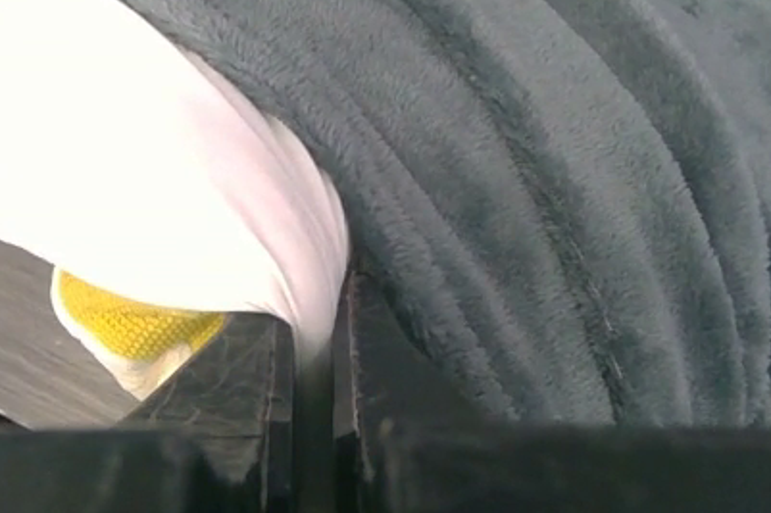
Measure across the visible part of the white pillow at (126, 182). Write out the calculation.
True size ~ 4.1 cm
Endpoints: (76, 278), (192, 56)
Apparent size = sqrt((192 - 76)**2 + (278 - 56)**2) = 250 px
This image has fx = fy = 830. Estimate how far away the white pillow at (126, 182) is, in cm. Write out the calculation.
Distance from the camera = focal length * true size / apparent size = 830 * 4.1 / 250 = 13.6 cm
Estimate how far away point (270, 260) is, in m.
0.120
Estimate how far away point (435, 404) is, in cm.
8.6
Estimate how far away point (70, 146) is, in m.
0.134
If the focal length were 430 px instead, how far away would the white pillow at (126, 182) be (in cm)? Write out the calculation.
Distance from the camera = focal length * true size / apparent size = 430 * 4.1 / 250 = 7.1 cm
